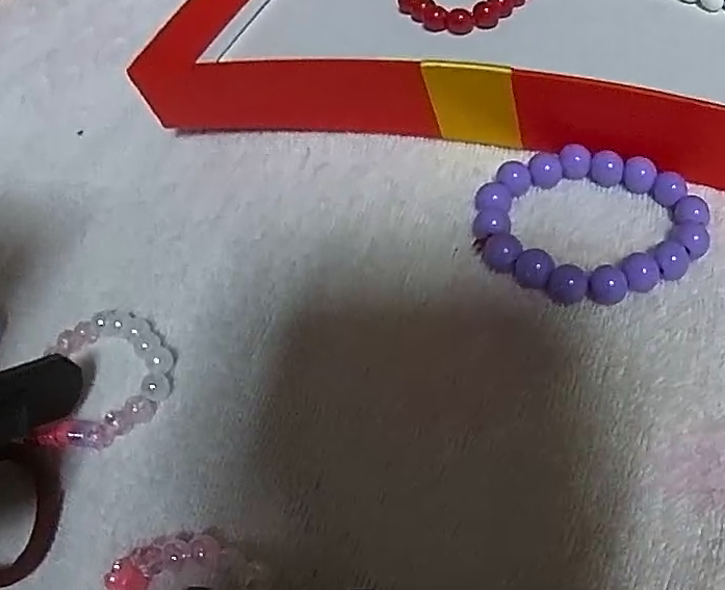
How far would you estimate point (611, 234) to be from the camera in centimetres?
15.9

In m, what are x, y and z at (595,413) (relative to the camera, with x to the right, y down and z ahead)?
(0.052, 0.024, 0.133)

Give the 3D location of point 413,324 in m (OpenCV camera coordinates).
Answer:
(0.013, 0.007, 0.159)

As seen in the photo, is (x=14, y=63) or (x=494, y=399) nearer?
(x=494, y=399)

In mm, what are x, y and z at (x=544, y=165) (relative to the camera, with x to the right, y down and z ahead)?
(50, -37, 169)

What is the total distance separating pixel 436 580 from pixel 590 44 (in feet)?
0.589

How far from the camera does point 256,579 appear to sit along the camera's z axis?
13.1cm

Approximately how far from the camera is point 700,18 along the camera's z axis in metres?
0.201

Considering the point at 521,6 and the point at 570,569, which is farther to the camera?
the point at 521,6

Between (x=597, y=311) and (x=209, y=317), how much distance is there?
10.5 cm

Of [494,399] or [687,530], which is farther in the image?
[494,399]

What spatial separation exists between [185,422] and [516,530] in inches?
3.48

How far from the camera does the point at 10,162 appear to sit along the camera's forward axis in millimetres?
278

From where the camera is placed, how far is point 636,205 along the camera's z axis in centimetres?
16.2

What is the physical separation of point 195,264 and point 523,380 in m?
0.106

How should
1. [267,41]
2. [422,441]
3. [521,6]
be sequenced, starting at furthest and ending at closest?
[267,41], [521,6], [422,441]

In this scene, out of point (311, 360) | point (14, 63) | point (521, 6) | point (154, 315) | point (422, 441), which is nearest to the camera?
point (422, 441)

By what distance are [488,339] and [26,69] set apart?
0.340m

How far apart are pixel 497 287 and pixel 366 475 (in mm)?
57

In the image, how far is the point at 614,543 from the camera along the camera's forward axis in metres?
0.116

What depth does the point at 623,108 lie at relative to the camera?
0.152 meters

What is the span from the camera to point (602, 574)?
0.371 ft

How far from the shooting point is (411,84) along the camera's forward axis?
177 millimetres
